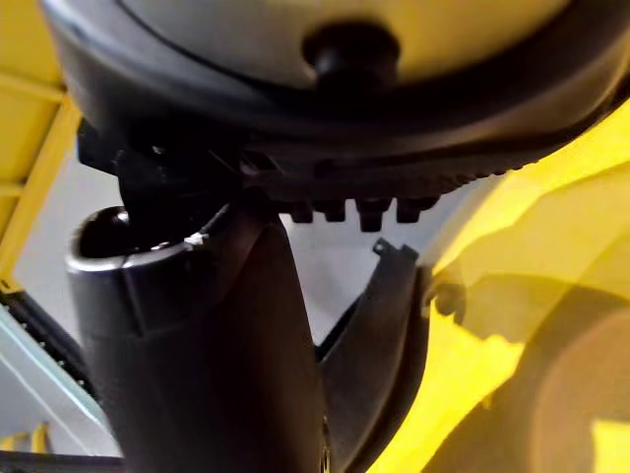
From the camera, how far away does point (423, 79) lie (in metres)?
0.05

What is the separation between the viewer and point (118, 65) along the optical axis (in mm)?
51

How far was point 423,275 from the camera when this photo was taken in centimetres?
19.4

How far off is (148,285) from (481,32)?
61mm

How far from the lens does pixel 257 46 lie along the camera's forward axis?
0.163 feet

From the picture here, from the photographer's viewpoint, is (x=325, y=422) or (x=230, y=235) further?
(x=325, y=422)

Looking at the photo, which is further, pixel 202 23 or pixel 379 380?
pixel 379 380

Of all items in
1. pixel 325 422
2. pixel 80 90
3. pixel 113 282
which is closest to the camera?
pixel 113 282

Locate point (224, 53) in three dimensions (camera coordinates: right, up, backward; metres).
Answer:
(-0.017, 0.032, -0.051)

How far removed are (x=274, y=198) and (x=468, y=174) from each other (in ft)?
0.14

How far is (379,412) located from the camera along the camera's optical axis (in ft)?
0.38

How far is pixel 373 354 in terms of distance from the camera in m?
0.12

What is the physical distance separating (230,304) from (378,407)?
10.0 centimetres

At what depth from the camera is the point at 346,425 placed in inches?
4.81

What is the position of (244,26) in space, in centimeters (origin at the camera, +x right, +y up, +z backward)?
(-1.3, 3.5, -4.9)

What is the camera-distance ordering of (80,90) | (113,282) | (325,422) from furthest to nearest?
(325,422) > (80,90) > (113,282)

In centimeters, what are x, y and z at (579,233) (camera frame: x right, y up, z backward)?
(15.9, 0.5, -18.2)

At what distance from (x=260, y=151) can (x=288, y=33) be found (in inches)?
0.80

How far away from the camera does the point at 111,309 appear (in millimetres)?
39

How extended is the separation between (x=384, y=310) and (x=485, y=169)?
8.7 cm

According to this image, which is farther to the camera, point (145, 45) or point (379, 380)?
point (379, 380)

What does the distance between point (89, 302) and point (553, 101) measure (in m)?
0.08

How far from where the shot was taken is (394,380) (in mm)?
124
